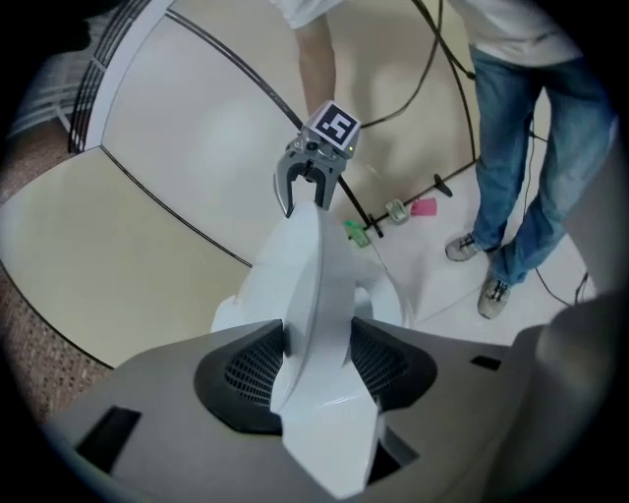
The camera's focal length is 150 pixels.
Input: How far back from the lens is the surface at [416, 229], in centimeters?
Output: 74.7 cm.
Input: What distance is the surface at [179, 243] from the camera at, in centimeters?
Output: 69.0 cm.
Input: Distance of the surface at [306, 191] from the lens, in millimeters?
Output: 763 mm.
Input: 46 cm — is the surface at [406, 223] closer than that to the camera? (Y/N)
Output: N.
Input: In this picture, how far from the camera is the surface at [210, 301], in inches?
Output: 27.5 in.
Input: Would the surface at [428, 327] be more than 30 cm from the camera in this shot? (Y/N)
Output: Y.
